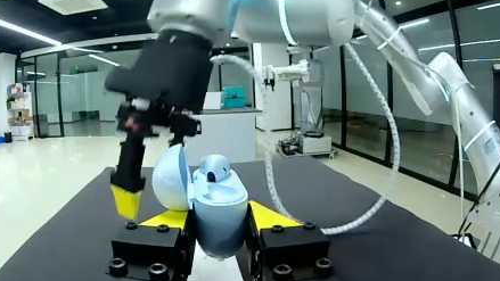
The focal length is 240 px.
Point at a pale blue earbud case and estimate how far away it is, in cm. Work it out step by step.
Location: (221, 217)
Edge pixels: (193, 212), (248, 199)
Apparent size = √((248 − 193)² + (212 − 199)²) = 57 px
True size ≈ 2.5 cm
Distance from the camera = focal length × true size ÷ apparent size = 240 × 2.5 ÷ 57 = 10.5 cm
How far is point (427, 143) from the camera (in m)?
1.928
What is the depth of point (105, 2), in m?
3.288
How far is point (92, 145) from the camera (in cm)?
396.3
